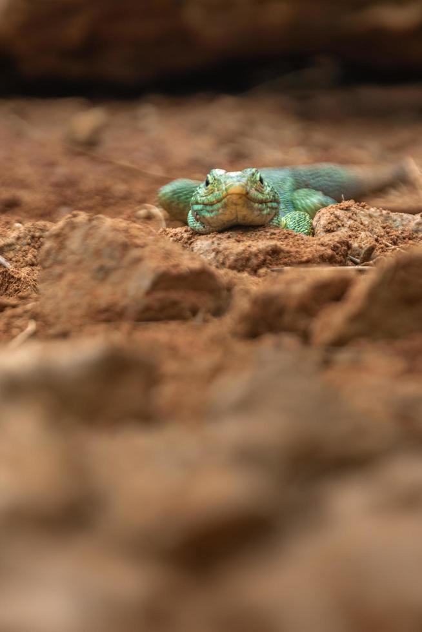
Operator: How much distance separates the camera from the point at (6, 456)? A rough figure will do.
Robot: About 27 centimetres
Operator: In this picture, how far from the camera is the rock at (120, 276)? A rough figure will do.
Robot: About 34 centimetres
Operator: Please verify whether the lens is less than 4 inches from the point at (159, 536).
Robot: No
